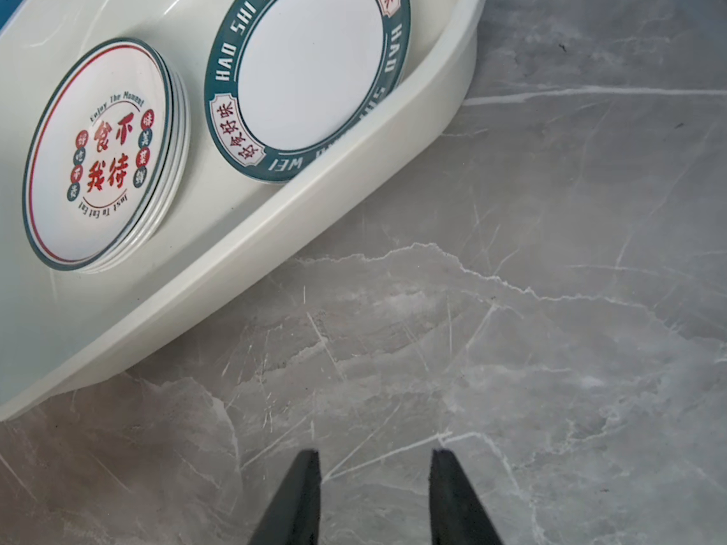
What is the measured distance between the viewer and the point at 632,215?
0.221m

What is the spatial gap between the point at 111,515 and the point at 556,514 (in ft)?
1.116

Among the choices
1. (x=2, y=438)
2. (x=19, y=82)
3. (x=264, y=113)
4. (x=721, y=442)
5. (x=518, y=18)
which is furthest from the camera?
(x=2, y=438)

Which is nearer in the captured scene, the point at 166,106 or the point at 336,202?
the point at 336,202

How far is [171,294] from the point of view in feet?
0.780

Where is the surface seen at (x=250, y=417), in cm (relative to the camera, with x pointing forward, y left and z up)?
(32.0, 8.0, -9.4)

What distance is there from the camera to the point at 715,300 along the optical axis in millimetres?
203

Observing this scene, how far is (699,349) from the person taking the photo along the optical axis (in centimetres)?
20.4

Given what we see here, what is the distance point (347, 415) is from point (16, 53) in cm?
43.5

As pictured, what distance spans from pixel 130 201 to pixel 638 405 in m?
0.382

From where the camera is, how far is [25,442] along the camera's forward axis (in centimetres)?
43.8

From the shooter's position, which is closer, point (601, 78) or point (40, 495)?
point (601, 78)

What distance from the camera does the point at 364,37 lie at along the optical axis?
28.9 cm

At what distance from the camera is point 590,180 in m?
0.231

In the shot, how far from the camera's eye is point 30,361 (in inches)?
14.59

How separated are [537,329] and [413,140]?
120 mm

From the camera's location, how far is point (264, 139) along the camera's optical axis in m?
0.320

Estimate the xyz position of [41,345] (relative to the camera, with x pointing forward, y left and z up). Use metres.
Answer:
(0.387, 0.278, -0.057)

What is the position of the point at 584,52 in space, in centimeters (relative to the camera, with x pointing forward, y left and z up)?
(23.8, -13.0, 12.2)

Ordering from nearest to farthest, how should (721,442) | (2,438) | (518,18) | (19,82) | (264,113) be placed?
1. (721,442)
2. (518,18)
3. (264,113)
4. (19,82)
5. (2,438)

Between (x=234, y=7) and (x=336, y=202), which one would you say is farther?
(x=234, y=7)

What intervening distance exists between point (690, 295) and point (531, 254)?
0.247 feet

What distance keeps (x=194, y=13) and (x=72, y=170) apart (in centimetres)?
18.2
